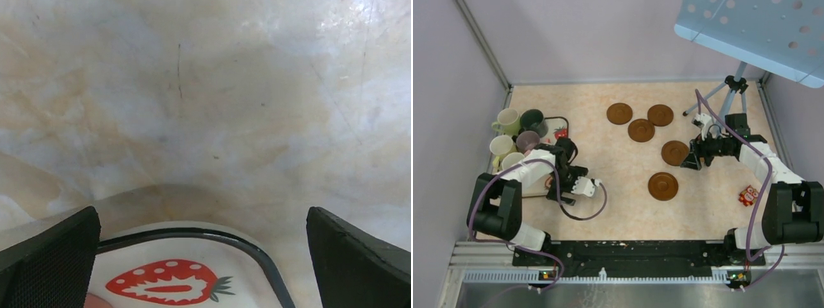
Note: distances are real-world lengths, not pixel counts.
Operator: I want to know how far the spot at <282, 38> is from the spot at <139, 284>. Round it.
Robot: 15 centimetres
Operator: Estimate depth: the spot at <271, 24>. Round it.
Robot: 11 centimetres
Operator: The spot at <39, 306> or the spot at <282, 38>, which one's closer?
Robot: the spot at <39, 306>
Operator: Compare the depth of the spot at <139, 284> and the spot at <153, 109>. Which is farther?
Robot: the spot at <139, 284>
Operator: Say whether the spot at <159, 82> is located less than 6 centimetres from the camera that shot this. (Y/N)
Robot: N
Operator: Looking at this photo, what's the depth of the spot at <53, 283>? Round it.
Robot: 10 centimetres
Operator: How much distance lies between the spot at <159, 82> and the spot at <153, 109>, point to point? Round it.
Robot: 1 centimetre
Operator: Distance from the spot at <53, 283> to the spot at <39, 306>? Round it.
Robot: 1 centimetre
